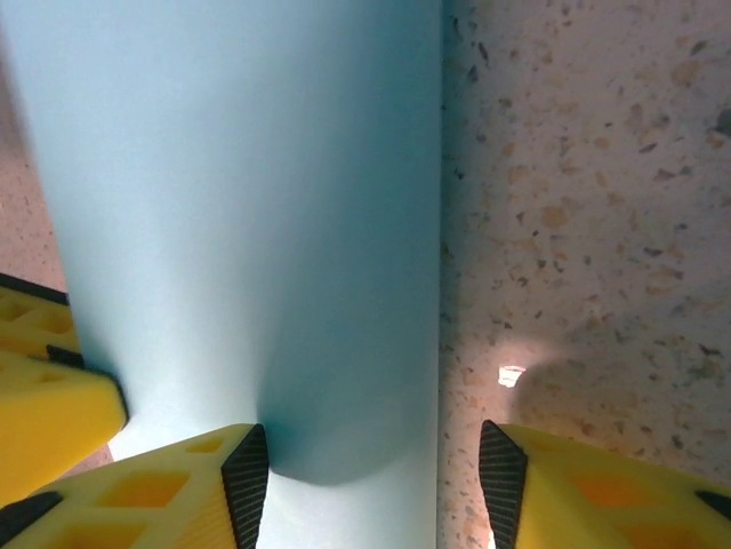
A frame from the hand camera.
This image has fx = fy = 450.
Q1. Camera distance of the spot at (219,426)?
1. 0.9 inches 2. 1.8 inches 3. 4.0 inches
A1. 3

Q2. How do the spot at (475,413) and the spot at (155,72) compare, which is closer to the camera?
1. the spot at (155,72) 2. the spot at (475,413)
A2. 1

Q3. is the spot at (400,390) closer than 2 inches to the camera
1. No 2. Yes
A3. 1

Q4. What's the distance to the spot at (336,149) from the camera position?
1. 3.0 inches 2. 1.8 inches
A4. 1

